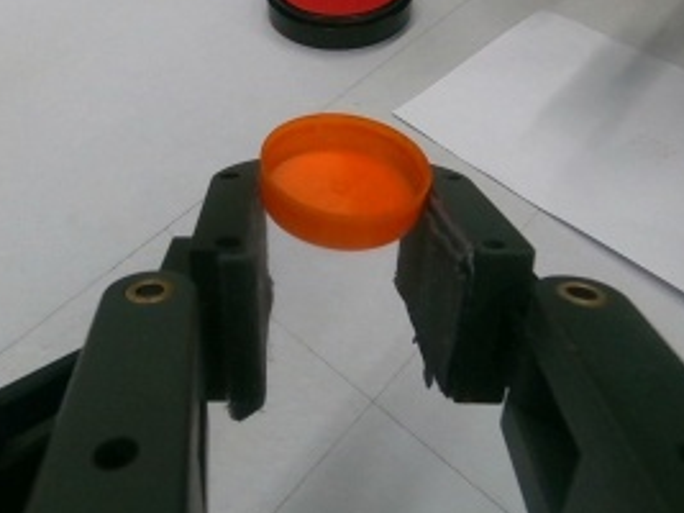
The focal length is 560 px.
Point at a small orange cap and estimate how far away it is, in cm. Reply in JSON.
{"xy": [344, 170], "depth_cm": 11.3}
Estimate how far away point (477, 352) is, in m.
0.09
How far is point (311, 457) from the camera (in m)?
0.14
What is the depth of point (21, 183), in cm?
20.4
